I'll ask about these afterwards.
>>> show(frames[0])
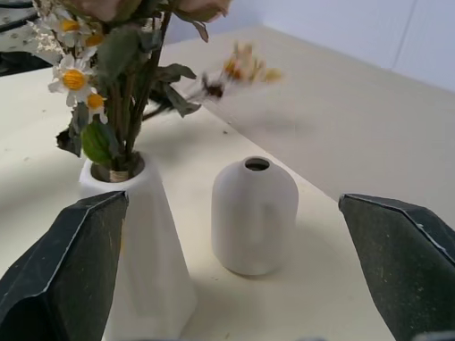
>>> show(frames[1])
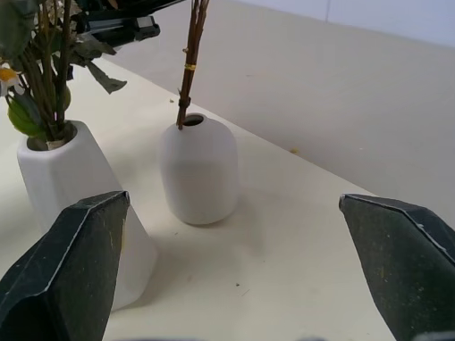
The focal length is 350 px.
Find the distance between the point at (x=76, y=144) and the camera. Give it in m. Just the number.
0.208

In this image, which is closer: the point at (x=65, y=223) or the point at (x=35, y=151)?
point at (x=65, y=223)

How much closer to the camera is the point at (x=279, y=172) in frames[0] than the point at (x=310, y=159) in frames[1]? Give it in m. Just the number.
0.132

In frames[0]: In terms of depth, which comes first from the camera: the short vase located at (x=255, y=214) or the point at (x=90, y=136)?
point at (x=90, y=136)

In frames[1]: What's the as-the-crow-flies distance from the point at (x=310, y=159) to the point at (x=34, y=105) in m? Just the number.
0.290

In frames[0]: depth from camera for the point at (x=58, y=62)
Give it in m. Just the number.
0.143

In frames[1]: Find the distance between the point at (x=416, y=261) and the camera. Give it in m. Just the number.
0.072

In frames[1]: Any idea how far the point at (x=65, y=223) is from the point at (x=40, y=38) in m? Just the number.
0.158

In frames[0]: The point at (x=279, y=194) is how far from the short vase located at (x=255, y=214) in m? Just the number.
0.023

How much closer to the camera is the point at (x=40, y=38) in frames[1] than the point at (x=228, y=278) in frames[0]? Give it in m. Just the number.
0.116

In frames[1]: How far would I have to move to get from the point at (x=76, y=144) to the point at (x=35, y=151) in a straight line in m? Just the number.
0.024

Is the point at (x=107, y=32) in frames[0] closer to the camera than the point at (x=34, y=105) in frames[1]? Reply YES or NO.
YES

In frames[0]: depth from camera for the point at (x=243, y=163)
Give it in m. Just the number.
0.271

